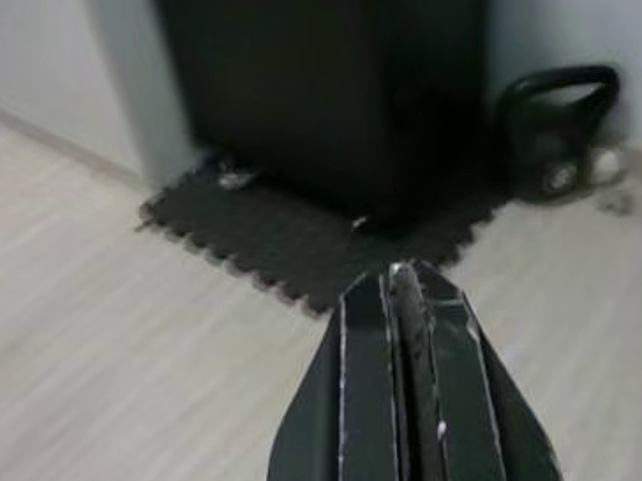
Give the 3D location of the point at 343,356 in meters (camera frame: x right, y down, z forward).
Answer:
(0.003, 0.013, 0.084)

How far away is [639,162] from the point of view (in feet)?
3.670

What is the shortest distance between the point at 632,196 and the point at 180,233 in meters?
0.736

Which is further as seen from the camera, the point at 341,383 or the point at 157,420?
the point at 157,420

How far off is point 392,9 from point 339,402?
2.870 feet

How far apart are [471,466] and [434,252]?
3.406 feet

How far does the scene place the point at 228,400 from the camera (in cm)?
101.4

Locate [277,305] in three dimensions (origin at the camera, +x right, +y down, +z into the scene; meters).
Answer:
(-0.066, 0.100, 1.118)

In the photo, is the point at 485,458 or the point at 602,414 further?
the point at 602,414

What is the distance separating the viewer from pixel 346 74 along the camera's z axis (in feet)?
3.121

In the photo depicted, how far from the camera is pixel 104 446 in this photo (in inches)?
39.23

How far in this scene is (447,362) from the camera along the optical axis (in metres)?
0.080

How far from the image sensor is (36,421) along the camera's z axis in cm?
104.1

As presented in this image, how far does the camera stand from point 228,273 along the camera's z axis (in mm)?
1177

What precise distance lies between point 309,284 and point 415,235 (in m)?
0.184

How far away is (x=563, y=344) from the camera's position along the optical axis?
98.2 centimetres
